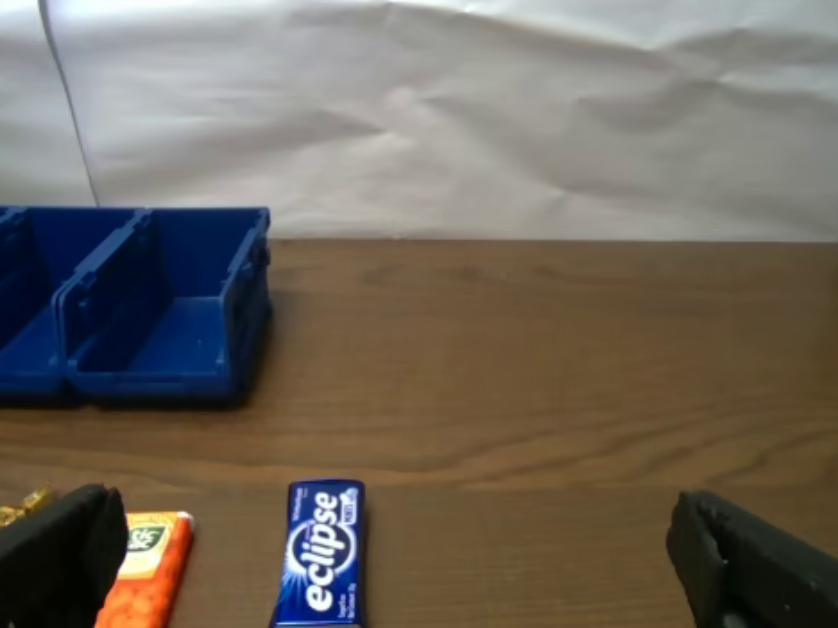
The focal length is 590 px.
Input: If the gripper stays where it is, which is farther from its fingertips, the blue pack or the tray at (58, 306)?
Options: the blue pack | the tray
Output: the tray
Input: In the photo, is the orange box at (151, 557) further right or further left than the blue pack?
Options: left | right
Output: left
Input: Relative to the photo, should the orange box at (151, 557) be pushed down or up so it arrives at the tray at (58, 306)?
Options: down | up
Output: up
